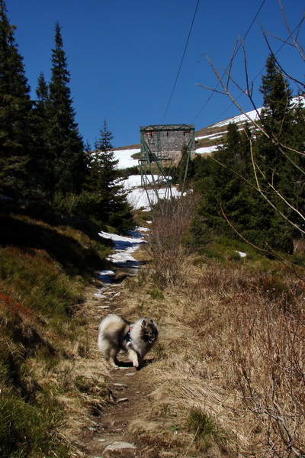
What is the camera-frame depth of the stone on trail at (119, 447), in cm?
286.1
